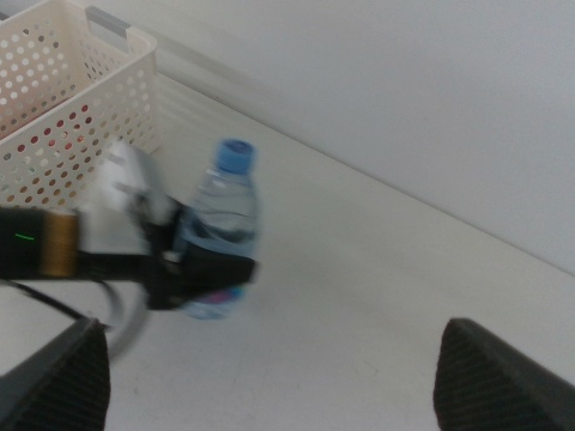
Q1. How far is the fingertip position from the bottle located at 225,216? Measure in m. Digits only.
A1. 0.290

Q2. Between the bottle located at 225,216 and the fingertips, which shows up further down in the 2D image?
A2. the fingertips

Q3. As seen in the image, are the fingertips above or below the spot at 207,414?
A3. above

